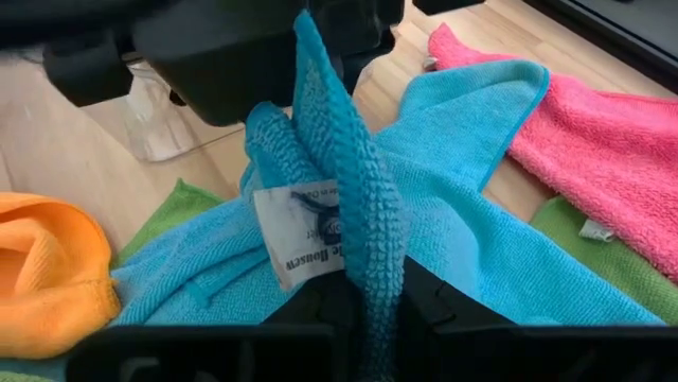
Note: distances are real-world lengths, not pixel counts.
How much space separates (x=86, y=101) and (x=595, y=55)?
1.424 ft

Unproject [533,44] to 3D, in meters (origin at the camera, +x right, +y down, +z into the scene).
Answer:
(0.206, -0.156, 0.354)

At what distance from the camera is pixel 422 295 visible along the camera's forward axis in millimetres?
70

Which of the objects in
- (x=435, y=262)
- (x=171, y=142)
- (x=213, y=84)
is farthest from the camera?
(x=171, y=142)

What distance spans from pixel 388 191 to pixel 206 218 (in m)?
0.170

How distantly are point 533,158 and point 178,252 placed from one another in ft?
0.842

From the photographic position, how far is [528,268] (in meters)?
0.197

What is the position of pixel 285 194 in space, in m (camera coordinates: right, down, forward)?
(-0.013, 0.000, 0.089)

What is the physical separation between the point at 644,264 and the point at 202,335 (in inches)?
10.74

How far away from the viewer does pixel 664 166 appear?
25.7 centimetres

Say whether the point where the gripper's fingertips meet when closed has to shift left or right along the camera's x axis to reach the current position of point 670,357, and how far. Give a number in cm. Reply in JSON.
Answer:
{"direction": "right", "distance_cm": 2.5}

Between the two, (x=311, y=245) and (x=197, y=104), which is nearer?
(x=311, y=245)

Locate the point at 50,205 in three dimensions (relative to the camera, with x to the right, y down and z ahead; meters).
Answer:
(-0.190, 0.008, 0.226)

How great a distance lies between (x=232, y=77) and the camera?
0.317 feet

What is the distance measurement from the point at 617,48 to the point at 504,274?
304 mm

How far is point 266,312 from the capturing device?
16.6 cm

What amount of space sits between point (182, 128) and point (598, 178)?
1.082ft

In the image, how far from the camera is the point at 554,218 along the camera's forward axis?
24.7cm

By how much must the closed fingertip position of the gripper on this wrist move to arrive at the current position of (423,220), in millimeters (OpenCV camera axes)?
(39, -3, 86)

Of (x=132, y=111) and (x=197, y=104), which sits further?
(x=132, y=111)

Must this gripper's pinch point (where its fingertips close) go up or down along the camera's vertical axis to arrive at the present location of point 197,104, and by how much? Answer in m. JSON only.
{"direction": "up", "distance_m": 0.046}

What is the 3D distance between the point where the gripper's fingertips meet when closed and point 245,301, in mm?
89

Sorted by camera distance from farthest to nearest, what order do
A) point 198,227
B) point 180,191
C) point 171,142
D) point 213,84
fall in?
point 171,142, point 180,191, point 198,227, point 213,84

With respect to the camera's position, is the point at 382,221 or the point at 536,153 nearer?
the point at 382,221

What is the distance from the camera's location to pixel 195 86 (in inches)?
3.87

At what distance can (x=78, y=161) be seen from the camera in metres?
0.275

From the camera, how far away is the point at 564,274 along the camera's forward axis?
190 mm
